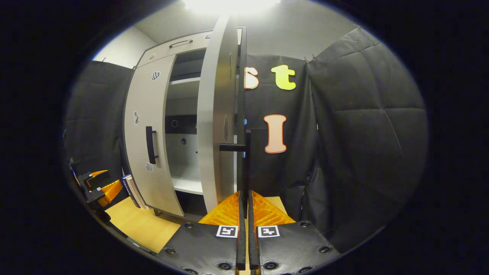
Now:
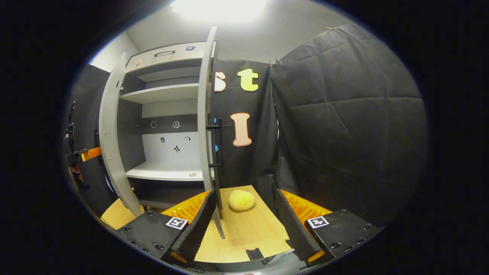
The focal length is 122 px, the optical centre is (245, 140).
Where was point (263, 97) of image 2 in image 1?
[301, 97]
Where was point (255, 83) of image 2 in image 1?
[292, 81]
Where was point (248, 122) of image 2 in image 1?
[284, 126]
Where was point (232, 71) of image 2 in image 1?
[265, 66]
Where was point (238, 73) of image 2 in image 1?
[272, 69]
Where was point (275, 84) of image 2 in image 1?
[315, 83]
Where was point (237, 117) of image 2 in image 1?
[271, 120]
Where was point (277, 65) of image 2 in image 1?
[316, 62]
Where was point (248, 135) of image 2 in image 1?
[282, 141]
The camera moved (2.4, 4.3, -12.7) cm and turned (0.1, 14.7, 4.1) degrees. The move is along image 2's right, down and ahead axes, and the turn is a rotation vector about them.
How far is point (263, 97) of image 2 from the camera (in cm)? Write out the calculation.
In image 1: (301, 97)
Lens distortion: too large to triangulate
Depth by eye ≈ 108.9 cm
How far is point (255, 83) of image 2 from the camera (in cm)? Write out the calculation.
In image 1: (292, 81)
Lens distortion: too large to triangulate
Depth by eye ≈ 105.9 cm
